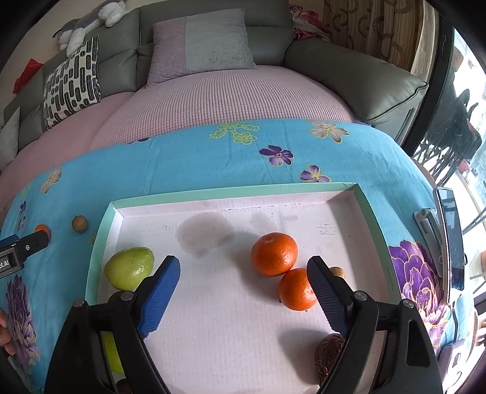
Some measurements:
Question: Of the mandarin seen at (274, 253) or the green fruit seen at (129, 265), which one would someone be wrong to call the one on the left in this photo?
Answer: the mandarin

Question: A robot computes the horizontal offset from the green fruit seen at (129, 265) to the mandarin seen at (274, 253) in image pixels, with x increasing rightward. Is that offset positive or negative?
Answer: positive

